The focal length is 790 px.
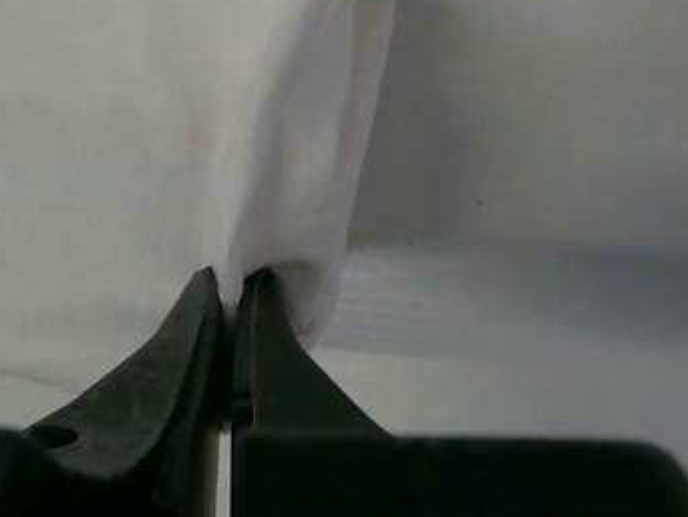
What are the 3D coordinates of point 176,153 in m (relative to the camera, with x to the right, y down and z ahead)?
(-0.040, -0.025, 0.184)

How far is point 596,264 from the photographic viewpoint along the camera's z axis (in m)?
0.18

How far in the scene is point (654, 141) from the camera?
16.8 centimetres

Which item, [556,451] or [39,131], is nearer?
[556,451]

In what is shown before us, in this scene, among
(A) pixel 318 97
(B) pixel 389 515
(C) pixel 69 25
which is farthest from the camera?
(C) pixel 69 25

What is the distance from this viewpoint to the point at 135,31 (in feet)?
0.58

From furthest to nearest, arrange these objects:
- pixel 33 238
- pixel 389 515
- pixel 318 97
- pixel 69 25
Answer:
1. pixel 33 238
2. pixel 69 25
3. pixel 318 97
4. pixel 389 515

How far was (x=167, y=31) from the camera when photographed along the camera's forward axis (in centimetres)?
17.4

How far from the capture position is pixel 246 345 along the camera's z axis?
0.10 m

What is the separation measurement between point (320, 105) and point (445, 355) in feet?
0.24

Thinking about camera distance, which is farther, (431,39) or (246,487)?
(431,39)

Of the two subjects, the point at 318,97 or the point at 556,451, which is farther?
the point at 318,97

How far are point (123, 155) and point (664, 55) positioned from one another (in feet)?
0.40

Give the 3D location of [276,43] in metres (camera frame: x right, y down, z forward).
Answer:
(-0.014, -0.044, 0.157)

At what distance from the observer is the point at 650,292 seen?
180 mm

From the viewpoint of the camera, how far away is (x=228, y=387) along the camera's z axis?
0.09m

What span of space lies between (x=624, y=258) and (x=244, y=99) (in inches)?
3.51

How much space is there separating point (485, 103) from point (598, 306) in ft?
0.17

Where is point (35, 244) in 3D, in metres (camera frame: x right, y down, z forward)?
(-0.085, -0.004, 0.210)

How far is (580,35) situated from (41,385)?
0.18 meters

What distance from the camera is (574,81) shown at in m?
0.17

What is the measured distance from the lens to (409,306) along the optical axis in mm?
196

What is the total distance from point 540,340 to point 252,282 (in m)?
0.08
